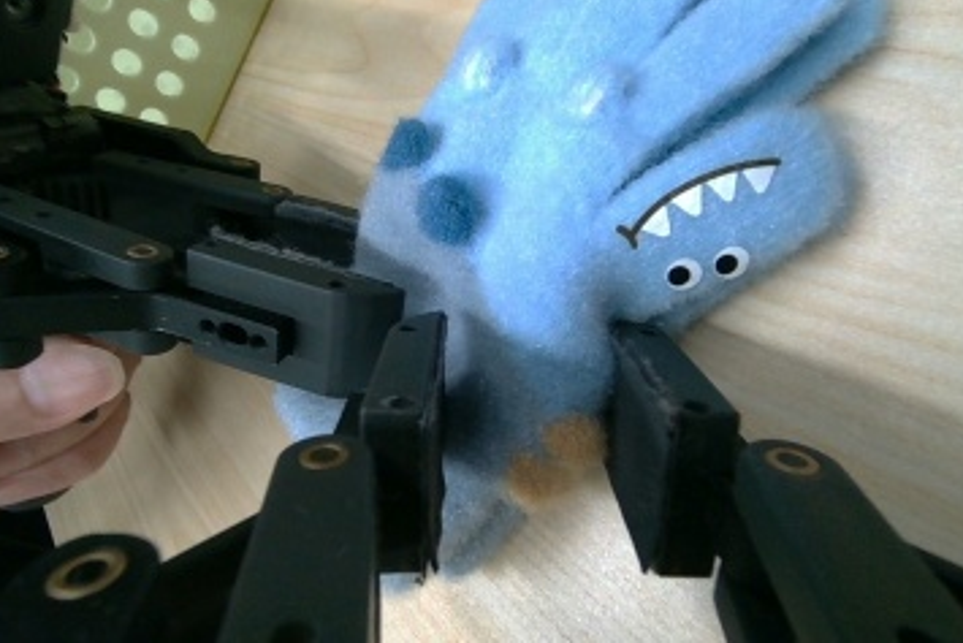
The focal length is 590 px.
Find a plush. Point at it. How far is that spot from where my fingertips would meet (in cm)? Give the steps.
Where the fingertips would meet: pixel (509, 351), depth ≈ 11.2 cm
Plush: pixel (614, 172), depth ≈ 9.8 cm
Ahead = object depth - fingertip depth = 9.8 - 11.2 = -1.4 cm
Right of the fingertips ≈ 1.6 cm
Down from the fingertips ≈ -3.1 cm
Total distance = √(ahead² + right² + down²) = √((-1.4)² + 1.6² + (-3.1)²) = 3.8 cm
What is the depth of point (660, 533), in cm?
7.0
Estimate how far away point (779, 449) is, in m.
0.07
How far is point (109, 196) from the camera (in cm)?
15.0
